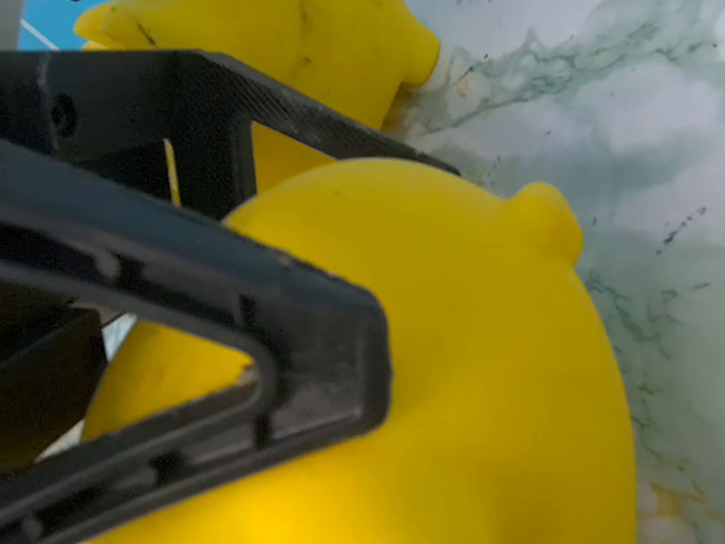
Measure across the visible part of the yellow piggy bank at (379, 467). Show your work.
True size ≈ 7.3 cm
Endpoints: (150, 514), (628, 418)
Size in pixels = sqrt((628 - 150)^2 + (514 - 418)^2) = 488 px
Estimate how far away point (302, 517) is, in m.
0.081
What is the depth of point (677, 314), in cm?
15.0
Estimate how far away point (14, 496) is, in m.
0.083
